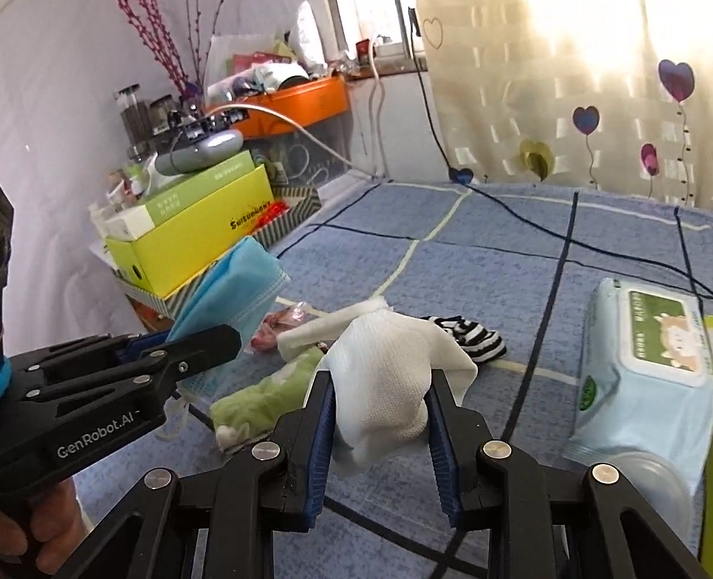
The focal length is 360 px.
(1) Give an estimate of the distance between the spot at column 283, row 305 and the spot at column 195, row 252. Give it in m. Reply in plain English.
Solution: A string stretched from the spot at column 283, row 305 to the spot at column 195, row 252 would measure 0.212 m.
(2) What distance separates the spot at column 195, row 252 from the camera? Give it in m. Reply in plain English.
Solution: In camera coordinates, the spot at column 195, row 252 has a depth of 0.507 m.
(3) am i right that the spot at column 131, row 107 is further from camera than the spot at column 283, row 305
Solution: Yes
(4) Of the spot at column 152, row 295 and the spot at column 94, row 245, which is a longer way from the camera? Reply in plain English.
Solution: Checking the spot at column 152, row 295 against the spot at column 94, row 245, the farther from the camera turns out to be the spot at column 94, row 245.
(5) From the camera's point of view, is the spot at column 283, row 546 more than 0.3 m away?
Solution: No
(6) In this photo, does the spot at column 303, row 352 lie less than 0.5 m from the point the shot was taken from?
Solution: Yes
